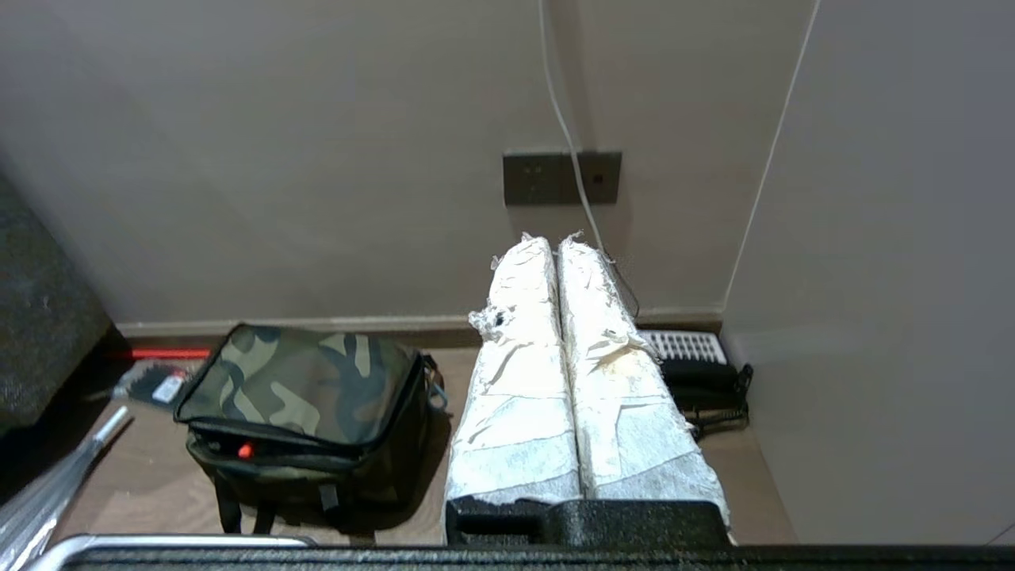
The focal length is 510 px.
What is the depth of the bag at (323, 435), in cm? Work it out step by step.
Physical span ≈ 33.5 cm
Edge pixels: (186, 423), (425, 445)
Span in the image = √((425 − 186)² + (445 − 423)²) = 240 px
Depth = focal length × physical span / span in the image = 510 × 33.5 / 240 = 71.2 cm
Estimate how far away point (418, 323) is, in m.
0.990
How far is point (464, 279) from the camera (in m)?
0.932
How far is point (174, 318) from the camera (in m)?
0.993
